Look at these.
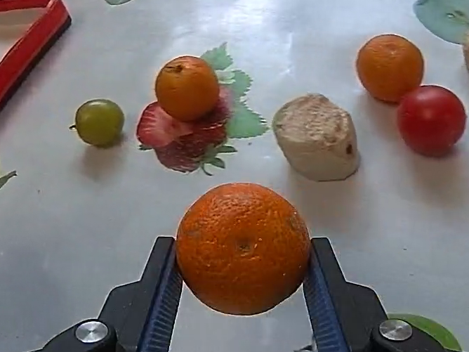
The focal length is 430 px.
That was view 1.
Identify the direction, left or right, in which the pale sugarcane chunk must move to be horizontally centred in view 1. left
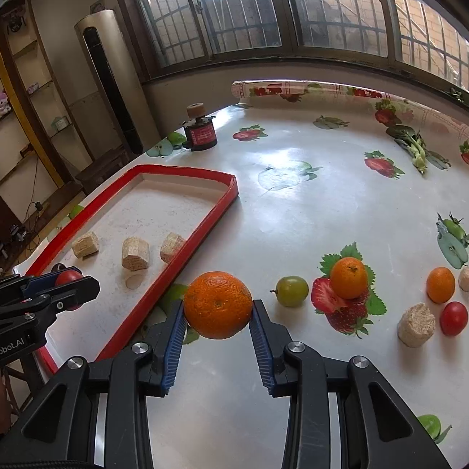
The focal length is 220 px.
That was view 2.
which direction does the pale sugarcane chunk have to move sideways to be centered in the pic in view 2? right
